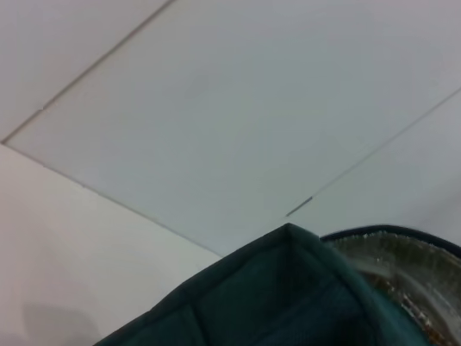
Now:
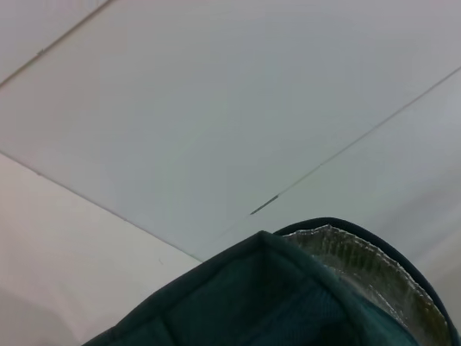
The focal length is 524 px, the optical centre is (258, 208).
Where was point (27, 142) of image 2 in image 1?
[73, 158]
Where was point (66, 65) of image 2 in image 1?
[109, 84]
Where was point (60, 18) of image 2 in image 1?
[103, 41]
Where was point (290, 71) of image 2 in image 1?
[322, 77]
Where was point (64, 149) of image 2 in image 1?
[107, 163]
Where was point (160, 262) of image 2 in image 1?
[199, 266]
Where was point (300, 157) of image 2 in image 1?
[333, 160]
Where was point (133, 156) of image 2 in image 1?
[172, 166]
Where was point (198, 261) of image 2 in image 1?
hidden
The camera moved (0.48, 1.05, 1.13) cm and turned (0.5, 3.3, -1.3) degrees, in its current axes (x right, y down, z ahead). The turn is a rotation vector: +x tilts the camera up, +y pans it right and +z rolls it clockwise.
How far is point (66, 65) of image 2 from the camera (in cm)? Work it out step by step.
Same point in image 1: (109, 84)
Lens distortion: small
Corrected for the turn = (109, 84) rotated by (-0.5, -3.3, 1.3) degrees = (79, 83)
Shift in y = 83 − 65 = 18 px
Pixels from centre = 83 − 208 = -125 px
Depth = (focal length × move down − pixels from centre × move ahead) / shift = (524 × 1.05 − (-125) × 1.13) / 18 = (550.2 − (-141.25)) / 18 = 691.45 / 18 = 38.4 cm
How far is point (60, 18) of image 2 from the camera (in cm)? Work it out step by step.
Same point in image 1: (103, 41)
Lens distortion: small
Corrected for the turn = (103, 41) rotated by (-0.5, -3.3, 1.3) degrees = (74, 39)
Shift in y = 39 − 18 = 21 px
Pixels from centre = 39 − 208 = -169 px
Depth = (focal length × move down − pixels from centre × move ahead) / shift = (524 × 1.05 − (-169) × 1.13) / 21 = (550.2 − (-190.97)) / 21 = 741.17 / 21 = 35.3 cm
